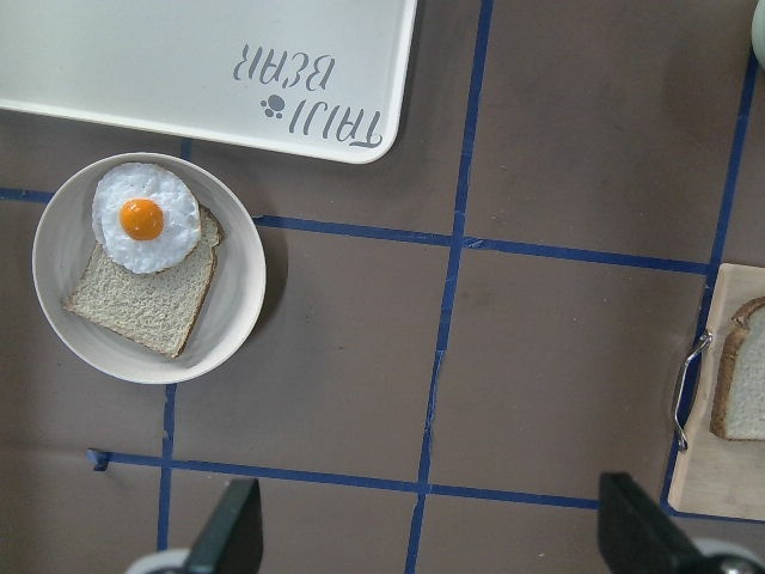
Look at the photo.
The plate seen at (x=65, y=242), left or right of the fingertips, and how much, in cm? 29.3 left
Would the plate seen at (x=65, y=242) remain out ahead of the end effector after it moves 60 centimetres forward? No
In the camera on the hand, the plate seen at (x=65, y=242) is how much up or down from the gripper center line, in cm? 6.1 up
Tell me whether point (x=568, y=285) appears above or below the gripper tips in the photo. Above
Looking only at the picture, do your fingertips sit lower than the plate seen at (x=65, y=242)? Yes
